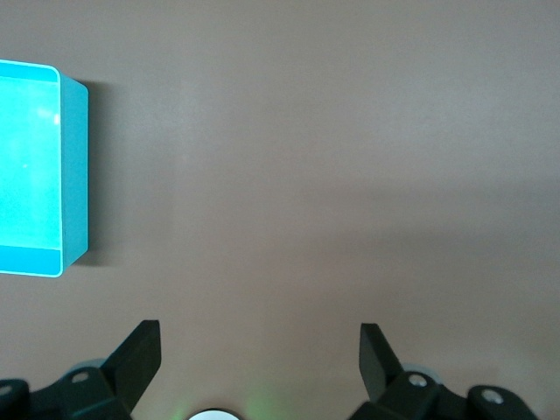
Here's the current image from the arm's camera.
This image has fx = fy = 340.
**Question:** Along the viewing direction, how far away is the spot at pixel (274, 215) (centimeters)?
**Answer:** Looks like 64.4 cm.

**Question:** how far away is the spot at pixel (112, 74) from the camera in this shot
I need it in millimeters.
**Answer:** It's 582 mm away.

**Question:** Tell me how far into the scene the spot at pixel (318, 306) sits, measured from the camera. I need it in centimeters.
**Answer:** It's 68.4 cm away.

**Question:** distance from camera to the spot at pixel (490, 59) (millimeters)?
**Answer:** Maybe 614 mm.

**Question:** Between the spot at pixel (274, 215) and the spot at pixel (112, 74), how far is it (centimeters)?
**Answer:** Straight line: 37.6 cm.

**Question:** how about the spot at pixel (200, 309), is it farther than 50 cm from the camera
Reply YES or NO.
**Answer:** YES

